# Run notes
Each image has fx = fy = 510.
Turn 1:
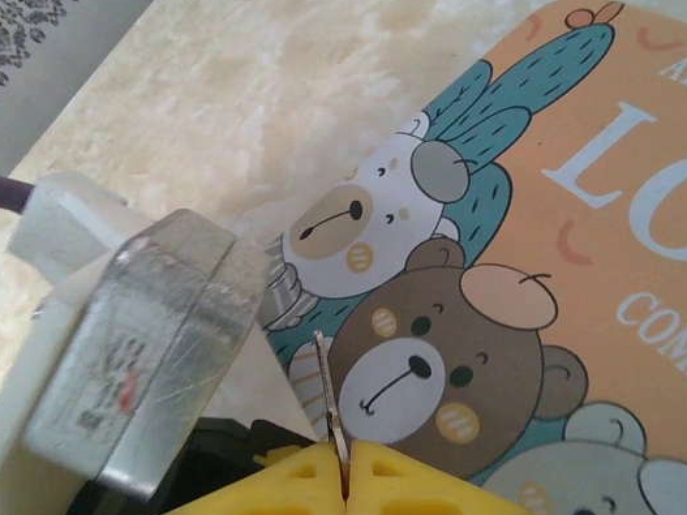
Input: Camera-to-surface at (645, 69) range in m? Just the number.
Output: 0.121
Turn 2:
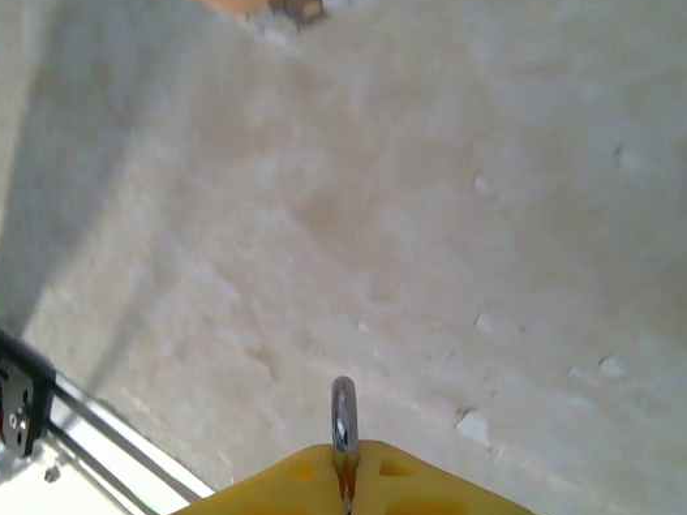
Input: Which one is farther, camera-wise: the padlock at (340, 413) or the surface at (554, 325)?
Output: surface at (554, 325)
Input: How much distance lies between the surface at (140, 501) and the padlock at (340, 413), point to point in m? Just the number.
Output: 0.292
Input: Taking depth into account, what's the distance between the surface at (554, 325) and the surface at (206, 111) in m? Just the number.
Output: 0.209
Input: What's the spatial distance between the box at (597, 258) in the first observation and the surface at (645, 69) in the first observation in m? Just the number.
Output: 0.049
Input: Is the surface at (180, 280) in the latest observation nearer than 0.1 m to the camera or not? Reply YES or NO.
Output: NO
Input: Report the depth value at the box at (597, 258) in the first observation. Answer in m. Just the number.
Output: 0.108
